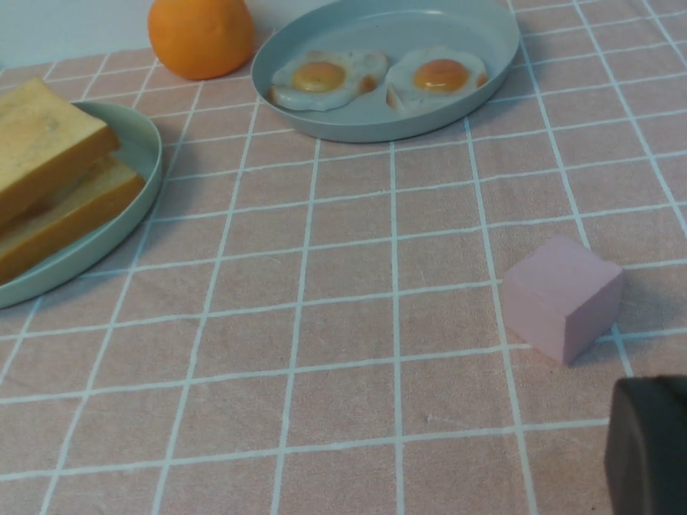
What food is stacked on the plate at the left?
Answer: Bread
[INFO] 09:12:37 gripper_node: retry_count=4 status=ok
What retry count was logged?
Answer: The logged retry count was 4.
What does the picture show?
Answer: A table with a pink and white grid pattern holds two round dishes of food, an orange round fruit and a small pink block, with a dark gripper part at the edge.
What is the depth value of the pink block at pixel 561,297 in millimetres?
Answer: 283 millimeters
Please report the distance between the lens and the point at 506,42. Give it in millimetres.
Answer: 528 millimeters
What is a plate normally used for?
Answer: Serving food
